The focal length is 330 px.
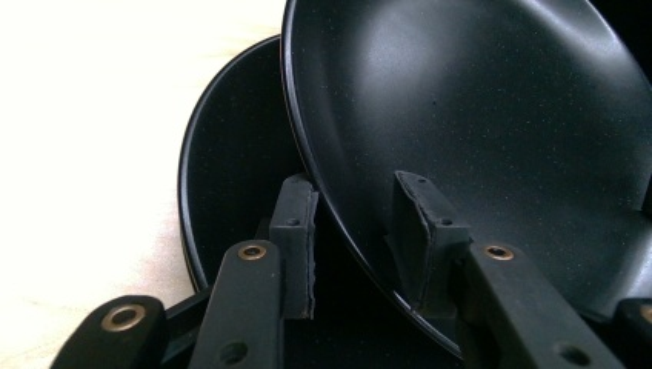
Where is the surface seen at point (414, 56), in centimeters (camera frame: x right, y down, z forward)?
(4.0, -5.8, 14.9)

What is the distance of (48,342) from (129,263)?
0.111ft

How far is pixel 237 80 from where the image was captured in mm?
149

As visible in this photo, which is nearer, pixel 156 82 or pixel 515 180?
pixel 515 180

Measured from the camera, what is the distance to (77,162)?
0.472ft

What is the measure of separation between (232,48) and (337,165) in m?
0.145

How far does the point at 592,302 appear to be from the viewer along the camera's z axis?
13.0 centimetres

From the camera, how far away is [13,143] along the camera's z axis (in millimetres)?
138

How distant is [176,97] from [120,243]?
0.083 metres

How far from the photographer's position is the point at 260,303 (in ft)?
0.184

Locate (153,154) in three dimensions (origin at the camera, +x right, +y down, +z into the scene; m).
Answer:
(-0.082, -0.014, 0.158)

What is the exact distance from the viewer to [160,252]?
0.139 meters

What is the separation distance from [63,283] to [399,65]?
0.515 feet

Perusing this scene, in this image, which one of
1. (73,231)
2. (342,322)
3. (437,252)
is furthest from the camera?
(73,231)

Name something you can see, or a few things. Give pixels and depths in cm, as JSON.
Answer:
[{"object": "raised black plate", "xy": [492, 116], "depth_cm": 16.0}]

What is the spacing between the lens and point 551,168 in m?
0.160

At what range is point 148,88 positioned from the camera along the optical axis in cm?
17.4

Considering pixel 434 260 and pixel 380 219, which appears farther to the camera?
pixel 380 219
